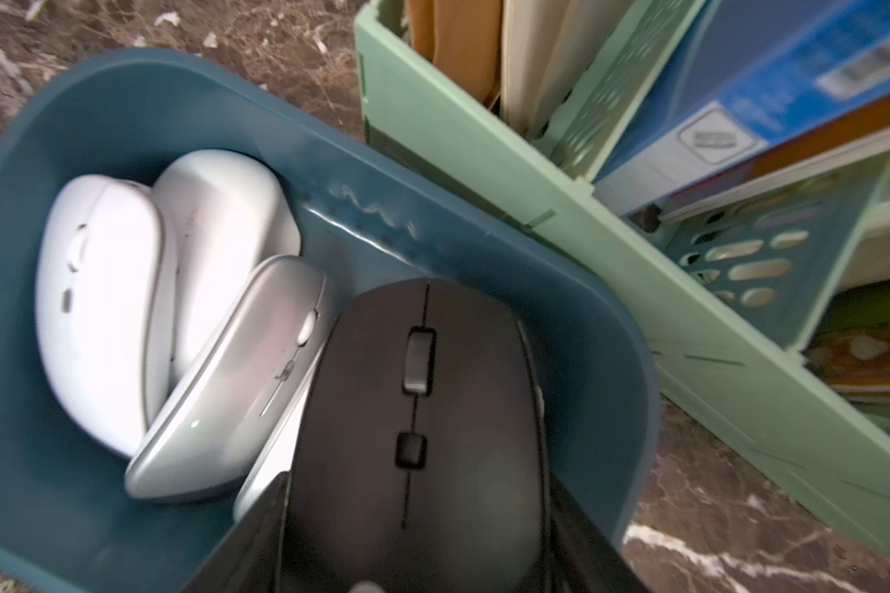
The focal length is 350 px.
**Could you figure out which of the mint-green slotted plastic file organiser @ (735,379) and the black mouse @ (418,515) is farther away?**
mint-green slotted plastic file organiser

